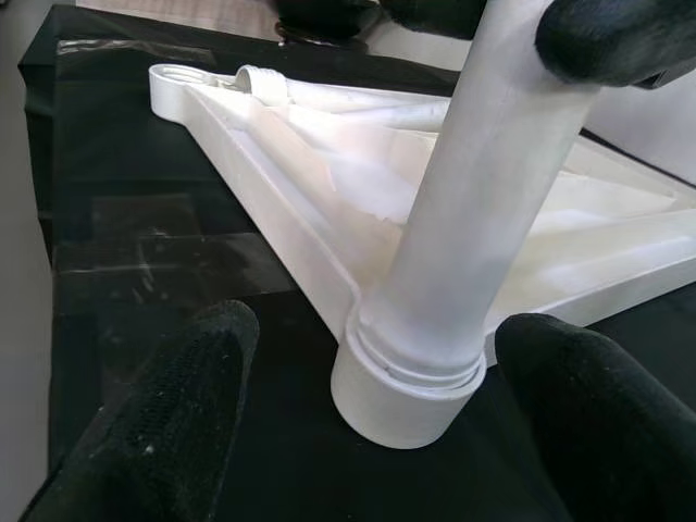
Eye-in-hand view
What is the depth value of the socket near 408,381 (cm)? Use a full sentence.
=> The socket near 408,381 is at a depth of 14.1 centimetres.
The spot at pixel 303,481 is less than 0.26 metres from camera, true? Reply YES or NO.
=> YES
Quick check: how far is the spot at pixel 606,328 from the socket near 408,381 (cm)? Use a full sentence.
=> The socket near 408,381 lies at a distance from the spot at pixel 606,328 of about 16.4 centimetres.
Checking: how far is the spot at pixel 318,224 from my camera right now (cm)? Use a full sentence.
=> In this image, the depth of the spot at pixel 318,224 is roughly 20.5 centimetres.
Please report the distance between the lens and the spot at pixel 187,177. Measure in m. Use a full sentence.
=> The spot at pixel 187,177 has a depth from the camera of 0.279 metres.
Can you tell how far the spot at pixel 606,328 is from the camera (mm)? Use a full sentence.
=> Seen from the camera, the spot at pixel 606,328 lies at a depth of 245 millimetres.
